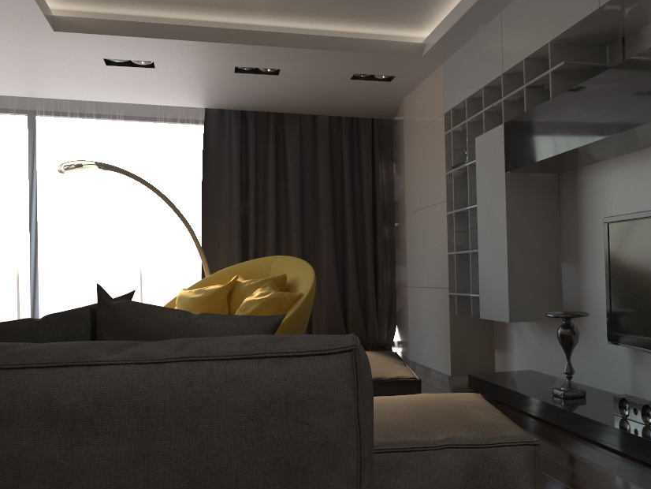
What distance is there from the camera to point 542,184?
4.40 meters

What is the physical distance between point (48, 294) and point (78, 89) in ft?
6.64

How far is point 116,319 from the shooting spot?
5.86 ft

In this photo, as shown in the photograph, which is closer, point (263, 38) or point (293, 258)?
point (263, 38)

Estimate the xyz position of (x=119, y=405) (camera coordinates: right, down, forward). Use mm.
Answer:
(-415, 326, 1463)

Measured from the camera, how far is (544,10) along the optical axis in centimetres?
381

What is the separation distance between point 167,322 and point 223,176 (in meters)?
5.56

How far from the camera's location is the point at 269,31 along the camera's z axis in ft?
17.0

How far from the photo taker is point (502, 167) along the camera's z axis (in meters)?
4.40

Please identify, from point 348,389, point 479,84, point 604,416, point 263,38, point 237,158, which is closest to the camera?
point 348,389

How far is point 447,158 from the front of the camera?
5489mm

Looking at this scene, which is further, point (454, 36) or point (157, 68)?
point (157, 68)

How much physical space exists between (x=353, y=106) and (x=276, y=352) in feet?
18.8

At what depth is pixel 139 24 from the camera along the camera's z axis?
5019mm

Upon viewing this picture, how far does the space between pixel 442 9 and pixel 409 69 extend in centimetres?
83

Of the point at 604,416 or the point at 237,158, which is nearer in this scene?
the point at 604,416

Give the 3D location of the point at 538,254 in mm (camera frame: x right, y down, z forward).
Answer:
(1380, 62, 4373)

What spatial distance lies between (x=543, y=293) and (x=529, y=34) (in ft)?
5.28

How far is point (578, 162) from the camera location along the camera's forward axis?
3936 millimetres

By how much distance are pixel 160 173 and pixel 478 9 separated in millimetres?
4049

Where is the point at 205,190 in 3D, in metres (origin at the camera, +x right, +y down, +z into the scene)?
(-1.18, -0.54, 7.14)

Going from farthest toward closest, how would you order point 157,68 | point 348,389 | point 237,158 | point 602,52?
1. point 237,158
2. point 157,68
3. point 602,52
4. point 348,389

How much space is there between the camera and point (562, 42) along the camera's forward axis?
12.4ft
